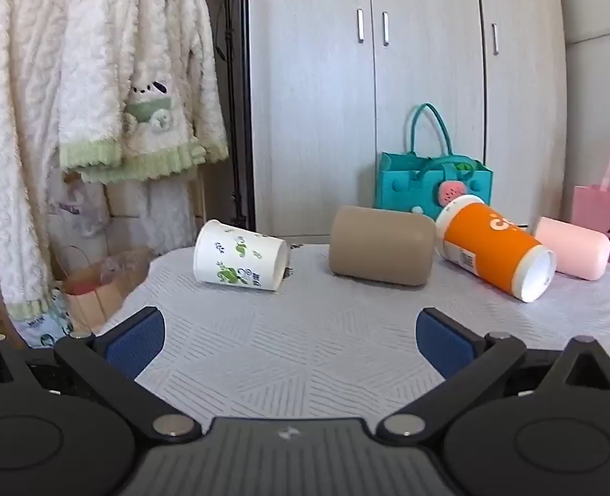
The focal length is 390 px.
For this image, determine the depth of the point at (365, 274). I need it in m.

approx. 0.411 m

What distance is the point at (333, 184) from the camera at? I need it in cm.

approx. 109.7 cm

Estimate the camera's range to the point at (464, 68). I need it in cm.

approx. 100.5 cm

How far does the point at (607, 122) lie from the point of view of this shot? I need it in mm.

approx. 890 mm

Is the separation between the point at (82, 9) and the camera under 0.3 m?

no

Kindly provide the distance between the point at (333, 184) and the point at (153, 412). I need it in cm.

approx. 106.1 cm

